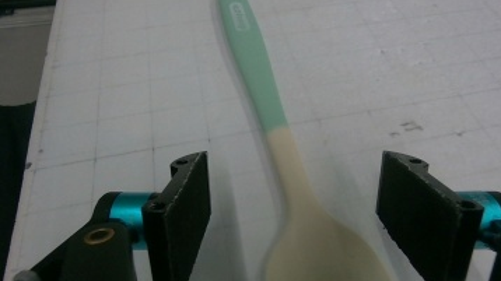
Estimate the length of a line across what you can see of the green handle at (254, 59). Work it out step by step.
Physical span ≈ 1.5 cm
Opposite edges: (239, 65), (267, 55)
Span in pixels = √((267 − 239)² + (65 − 55)²) = 30 px
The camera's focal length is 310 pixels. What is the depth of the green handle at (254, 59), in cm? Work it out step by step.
Distance from the camera = focal length × physical span / span in pixels = 310 × 1.5 / 30 = 15.5 cm
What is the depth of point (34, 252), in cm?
10.4
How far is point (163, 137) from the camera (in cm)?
13.0
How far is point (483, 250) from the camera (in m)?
0.090
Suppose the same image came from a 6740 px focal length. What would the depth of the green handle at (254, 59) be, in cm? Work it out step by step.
Distance from the camera = focal length × physical span / span in pixels = 6740 × 1.5 / 30 = 337.0 cm
